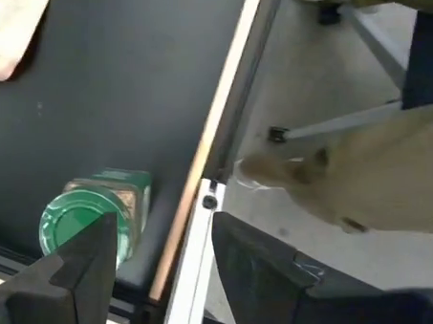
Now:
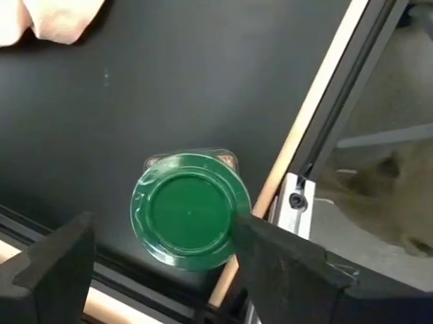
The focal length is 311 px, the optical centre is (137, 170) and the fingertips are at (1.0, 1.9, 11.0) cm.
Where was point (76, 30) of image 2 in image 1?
[7, 69]
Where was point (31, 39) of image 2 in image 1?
out of view
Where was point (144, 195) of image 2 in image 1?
[51, 217]
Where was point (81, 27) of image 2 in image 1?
[11, 67]
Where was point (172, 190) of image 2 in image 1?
[71, 215]
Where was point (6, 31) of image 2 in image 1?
out of view
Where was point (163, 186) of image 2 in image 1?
[65, 213]
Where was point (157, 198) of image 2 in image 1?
[60, 220]
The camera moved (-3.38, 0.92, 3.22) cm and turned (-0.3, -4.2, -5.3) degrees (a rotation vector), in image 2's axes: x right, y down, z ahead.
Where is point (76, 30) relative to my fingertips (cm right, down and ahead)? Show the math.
Same point in image 1: (7, 69)
Lens distortion: small
With the camera's turn undone = (7, 69) rotated by (0.3, 4.2, 5.3) degrees = (42, 60)
Shift in x = 42 − 76 = -34 px
Pixels from centre = 42 − 137 = -95 px
Depth = (focal length × move right − pixels from centre × move ahead) ÷ shift = (311 × (-3.38) − (-95) × 3.22) ÷ (-34) = (-1051.18 − (-305.9)) ÷ (-34) = -745.28 ÷ (-34) = 21.9 cm
Right of the camera = (x − centre x) × depth ÷ focal length = (76 − 137) × 21.9 ÷ 311 = -4.3 cm
Down from the camera = (y − centre y) × depth ÷ focal length = (30 − 170) × 21.9 ÷ 311 = -9.9 cm
Offset = (right, down, depth) − fingertips = (-4.3, -9.9, 21.9) − (1.0, 1.9, 11.0) = (-5.3, -11.8, 10.9) cm
Would the fingertips close on that exact spot? no
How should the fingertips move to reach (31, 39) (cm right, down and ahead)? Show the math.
Same point in image 1: out of view, so can't triangulate
Depth by eye ≈ 23.5 cm
Right of the camera = (x − centre x) × depth ÷ focal length = (31 − 137) × 23.5 ÷ 311 = -8.0 cm
Down from the camera = (y − centre y) × depth ÷ focal length = (39 − 170) × 23.5 ÷ 311 = -9.9 cm
Offset = (right, down, depth) − fingertips = (-8.0, -9.9, 23.5) − (1.0, 1.9, 11.0) = (-9.0, -11.8, 12.5) cm
Would the fingertips close on that exact spot? no
